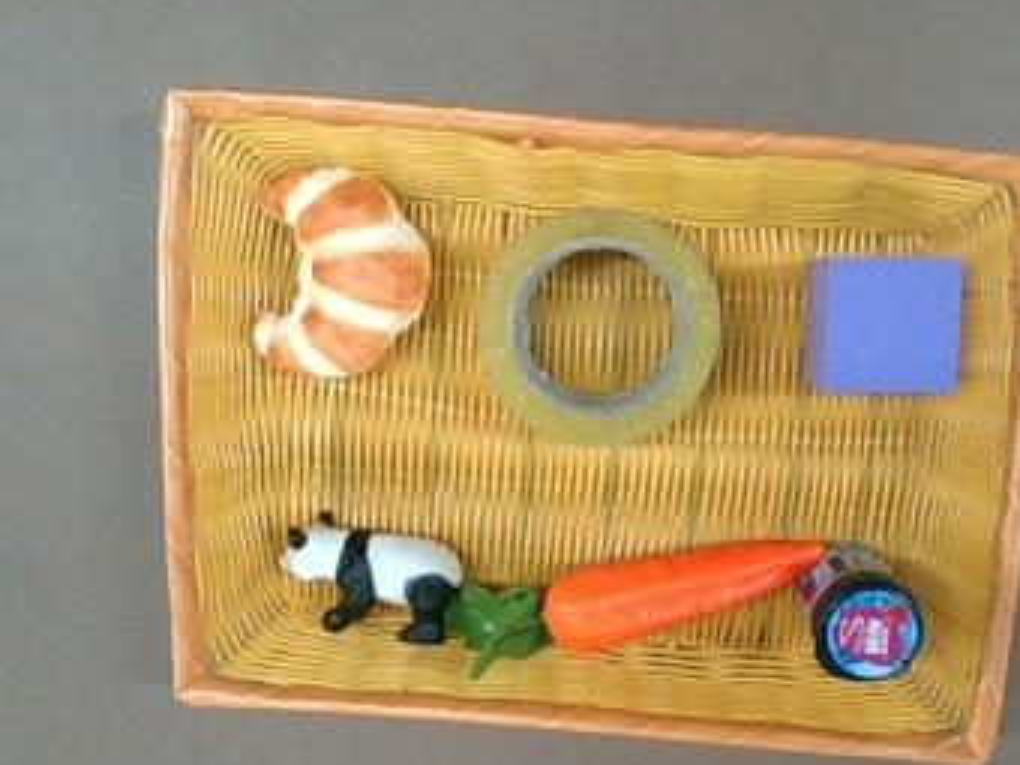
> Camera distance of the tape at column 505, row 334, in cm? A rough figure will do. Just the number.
54
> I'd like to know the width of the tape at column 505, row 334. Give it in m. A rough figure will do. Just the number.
0.11
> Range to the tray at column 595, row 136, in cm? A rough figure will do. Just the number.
52
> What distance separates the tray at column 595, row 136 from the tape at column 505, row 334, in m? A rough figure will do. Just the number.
0.10
